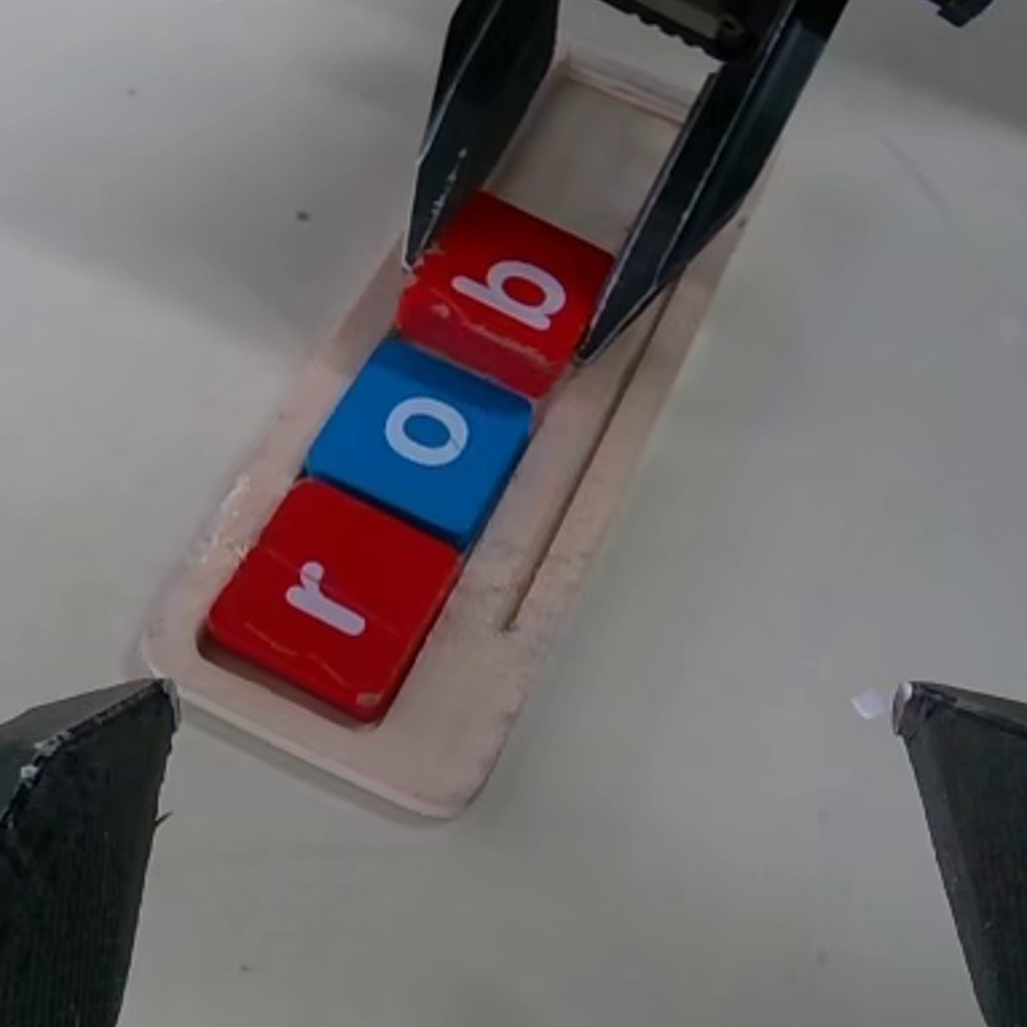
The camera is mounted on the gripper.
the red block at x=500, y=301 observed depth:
0.183 m
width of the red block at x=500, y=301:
0.031 m
